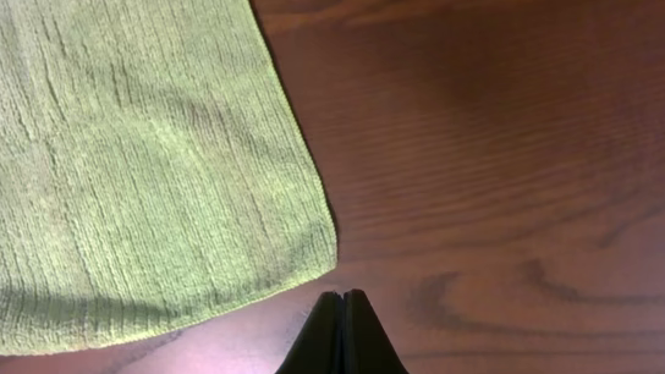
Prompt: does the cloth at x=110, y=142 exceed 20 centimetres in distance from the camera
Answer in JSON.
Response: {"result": true}

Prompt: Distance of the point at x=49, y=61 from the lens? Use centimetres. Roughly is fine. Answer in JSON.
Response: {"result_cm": 28}

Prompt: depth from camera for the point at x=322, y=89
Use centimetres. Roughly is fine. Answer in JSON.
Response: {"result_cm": 27}

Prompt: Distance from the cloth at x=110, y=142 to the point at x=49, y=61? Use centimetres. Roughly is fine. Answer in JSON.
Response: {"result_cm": 7}

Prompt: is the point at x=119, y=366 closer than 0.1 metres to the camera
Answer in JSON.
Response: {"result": false}

